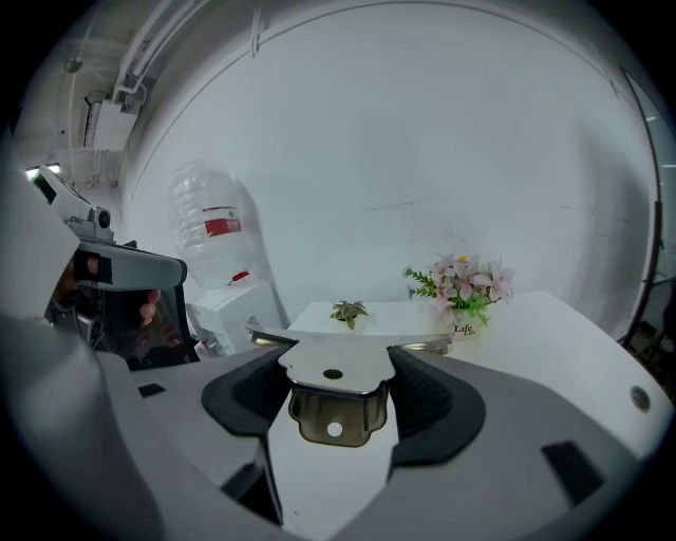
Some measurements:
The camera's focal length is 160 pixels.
Check the photo: how much farther is the point at column 405, row 239 than the point at column 418, row 389? Give it in cm.

~42.7 cm

Which is more close to camera, the point at column 429, row 146 or the metal scraper located at column 332, row 370?

The metal scraper located at column 332, row 370

Which lies at the greater depth: the point at column 471, row 295 or the point at column 353, row 237?

The point at column 353, row 237

Is the point at column 348, row 127 nearer to the camera than the point at column 429, row 331, or the other way round?

The point at column 429, row 331

Measure the straight-line distance from the metal scraper located at column 332, row 370 to the point at column 429, row 331. Give it in cm.

~35.6 cm

How far is the point at column 348, row 127 from the point at column 405, row 239? Give it in cm.

~43.2 cm

Could you tell me how far apart the point at column 353, row 237 and the point at column 471, row 295 really are? Give it in cm.

~39.5 cm

